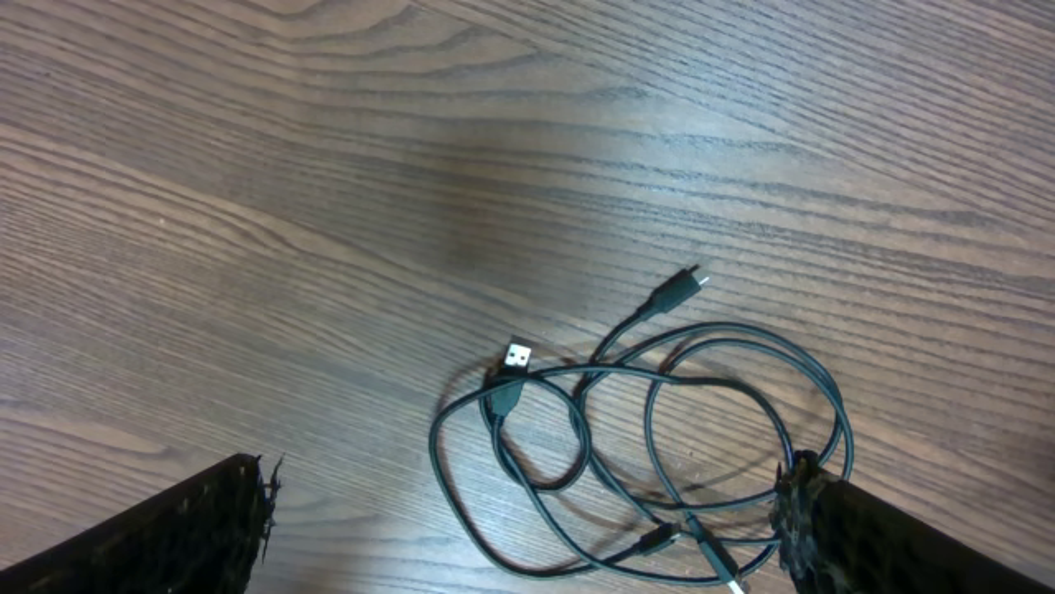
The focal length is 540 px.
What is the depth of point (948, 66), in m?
0.247
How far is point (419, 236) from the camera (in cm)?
28.2
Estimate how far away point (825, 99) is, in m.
0.254
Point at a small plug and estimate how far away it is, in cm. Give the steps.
Position in the image: (503, 398)
Opposite edges: (495, 415), (516, 344)
Size in pixels = sqrt((516 - 495)^2 + (415 - 344)^2) = 74 px
True size ≈ 4.2 cm
Depth = focal length * true size / size in pixels = 540 * 4.2 / 74 = 30.6 cm
